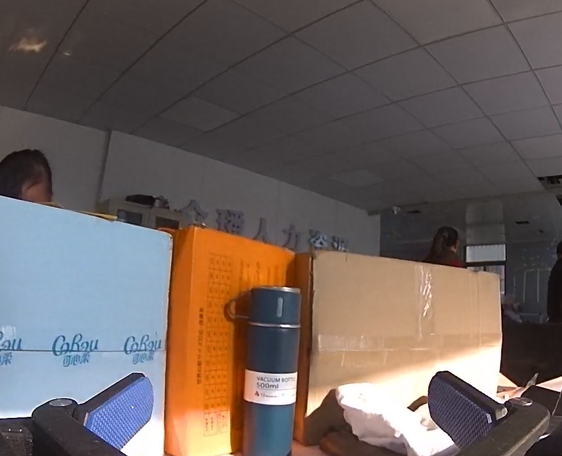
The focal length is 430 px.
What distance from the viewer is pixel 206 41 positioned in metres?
2.669

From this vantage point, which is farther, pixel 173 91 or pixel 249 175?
pixel 249 175

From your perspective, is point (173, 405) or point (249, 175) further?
point (249, 175)

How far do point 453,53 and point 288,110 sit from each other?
1.522 m

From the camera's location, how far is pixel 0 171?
2.778ft

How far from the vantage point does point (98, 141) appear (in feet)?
13.008

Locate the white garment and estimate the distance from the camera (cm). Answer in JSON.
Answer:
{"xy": [393, 420], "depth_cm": 41.4}

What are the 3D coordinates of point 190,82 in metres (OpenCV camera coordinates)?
(-0.713, -1.163, 3.192)

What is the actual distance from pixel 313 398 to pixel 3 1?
2.865m

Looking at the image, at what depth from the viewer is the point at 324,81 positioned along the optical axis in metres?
3.104

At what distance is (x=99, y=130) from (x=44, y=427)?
4.425 m

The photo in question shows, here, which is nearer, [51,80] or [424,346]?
[424,346]

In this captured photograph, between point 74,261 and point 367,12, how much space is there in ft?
7.894

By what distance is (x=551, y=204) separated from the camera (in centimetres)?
489.6

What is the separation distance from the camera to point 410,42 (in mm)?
2497

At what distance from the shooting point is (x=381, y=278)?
2.054ft

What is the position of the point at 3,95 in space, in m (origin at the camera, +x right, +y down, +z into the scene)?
(-2.501, -1.270, 3.118)

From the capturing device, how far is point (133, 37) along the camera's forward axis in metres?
2.567
